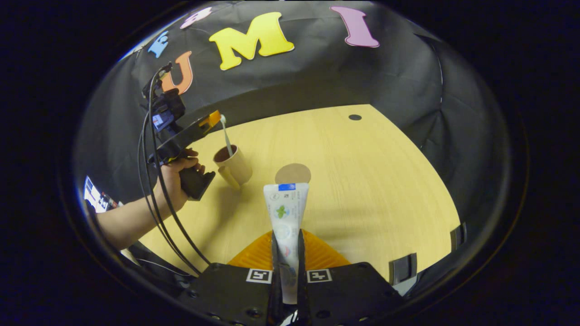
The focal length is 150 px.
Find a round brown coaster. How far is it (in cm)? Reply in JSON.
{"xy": [292, 174], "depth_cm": 36.4}
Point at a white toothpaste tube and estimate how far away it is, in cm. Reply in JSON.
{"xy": [286, 213], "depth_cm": 13.0}
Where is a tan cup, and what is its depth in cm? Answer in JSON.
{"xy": [236, 166], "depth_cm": 33.2}
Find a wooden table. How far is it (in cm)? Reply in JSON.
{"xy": [362, 181], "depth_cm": 30.3}
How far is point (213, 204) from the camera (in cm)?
33.8
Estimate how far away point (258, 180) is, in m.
0.37
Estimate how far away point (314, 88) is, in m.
0.56
